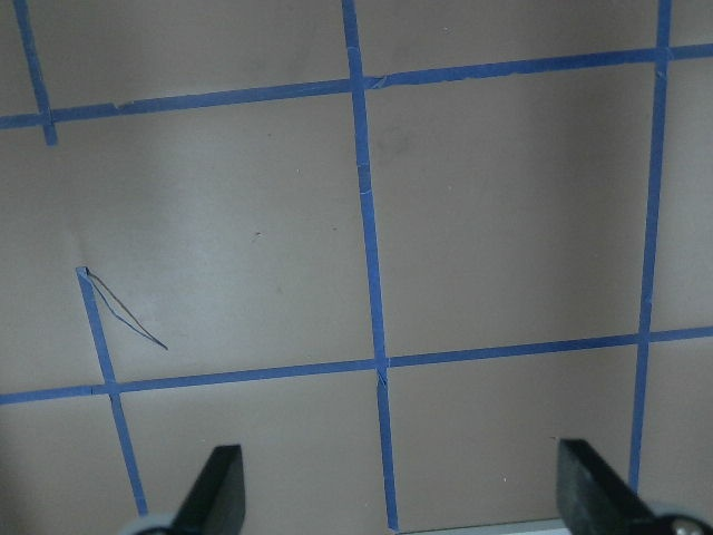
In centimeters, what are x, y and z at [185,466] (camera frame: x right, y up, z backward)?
(-16.6, -19.1, -49.6)

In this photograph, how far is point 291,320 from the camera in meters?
0.456

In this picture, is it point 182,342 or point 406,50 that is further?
point 182,342

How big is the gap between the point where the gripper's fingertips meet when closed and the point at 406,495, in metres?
0.389

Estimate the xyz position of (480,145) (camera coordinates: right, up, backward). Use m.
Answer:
(0.098, 0.098, -0.417)

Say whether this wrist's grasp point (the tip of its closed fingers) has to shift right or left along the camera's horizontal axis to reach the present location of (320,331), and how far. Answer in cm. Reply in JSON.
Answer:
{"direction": "left", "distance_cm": 4.6}

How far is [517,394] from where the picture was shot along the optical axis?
0.481 m

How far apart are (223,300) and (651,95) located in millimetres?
388

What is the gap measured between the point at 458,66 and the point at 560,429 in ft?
1.125

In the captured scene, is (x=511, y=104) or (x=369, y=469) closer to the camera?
(x=511, y=104)

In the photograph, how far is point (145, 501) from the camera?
507mm

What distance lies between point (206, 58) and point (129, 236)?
15.8 cm

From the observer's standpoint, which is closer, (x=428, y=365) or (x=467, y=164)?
(x=467, y=164)

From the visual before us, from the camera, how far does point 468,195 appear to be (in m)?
0.428

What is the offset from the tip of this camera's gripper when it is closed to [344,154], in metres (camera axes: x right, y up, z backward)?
(-0.023, 0.149, -0.257)

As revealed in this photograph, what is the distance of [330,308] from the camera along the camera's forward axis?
454 mm

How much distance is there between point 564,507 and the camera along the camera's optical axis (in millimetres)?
140

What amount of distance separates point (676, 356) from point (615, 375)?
5.8 cm

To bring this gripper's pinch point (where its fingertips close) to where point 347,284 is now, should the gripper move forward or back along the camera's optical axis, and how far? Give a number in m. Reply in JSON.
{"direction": "forward", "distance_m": 0.288}

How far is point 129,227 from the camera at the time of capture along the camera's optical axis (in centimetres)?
43.1

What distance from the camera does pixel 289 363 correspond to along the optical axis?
0.468 metres

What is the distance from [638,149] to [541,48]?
116mm

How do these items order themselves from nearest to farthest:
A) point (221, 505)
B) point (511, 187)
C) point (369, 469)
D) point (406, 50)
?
point (221, 505)
point (406, 50)
point (511, 187)
point (369, 469)

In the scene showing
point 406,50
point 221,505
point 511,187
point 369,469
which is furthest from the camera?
point 369,469

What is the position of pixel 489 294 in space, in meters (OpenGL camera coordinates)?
(0.114, -0.024, -0.453)

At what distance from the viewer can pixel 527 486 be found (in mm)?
510

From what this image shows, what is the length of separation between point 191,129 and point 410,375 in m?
0.282
